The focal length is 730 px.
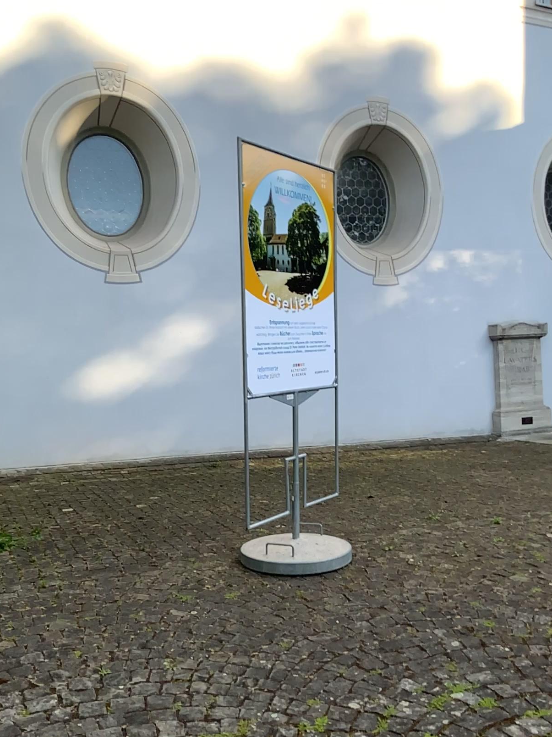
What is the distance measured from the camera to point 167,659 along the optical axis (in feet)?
9.22

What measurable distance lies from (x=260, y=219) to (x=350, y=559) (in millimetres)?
1928

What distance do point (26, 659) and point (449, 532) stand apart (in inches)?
106

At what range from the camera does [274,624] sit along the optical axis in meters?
3.15

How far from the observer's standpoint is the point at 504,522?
4.76 m

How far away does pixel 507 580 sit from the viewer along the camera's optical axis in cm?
366

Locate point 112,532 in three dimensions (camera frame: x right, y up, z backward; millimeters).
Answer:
(-1051, -1054, -4698)

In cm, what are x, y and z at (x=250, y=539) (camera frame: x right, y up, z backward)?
(-15, -102, -435)

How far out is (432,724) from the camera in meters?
2.30

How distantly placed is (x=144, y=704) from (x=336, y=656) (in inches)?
30.6

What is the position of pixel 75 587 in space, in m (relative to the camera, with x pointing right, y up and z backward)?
(-1.00, -1.09, -3.63)

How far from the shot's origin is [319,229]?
173 inches

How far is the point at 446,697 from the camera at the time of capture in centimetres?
248

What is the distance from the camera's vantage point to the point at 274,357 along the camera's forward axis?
158 inches

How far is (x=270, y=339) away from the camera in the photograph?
398 cm
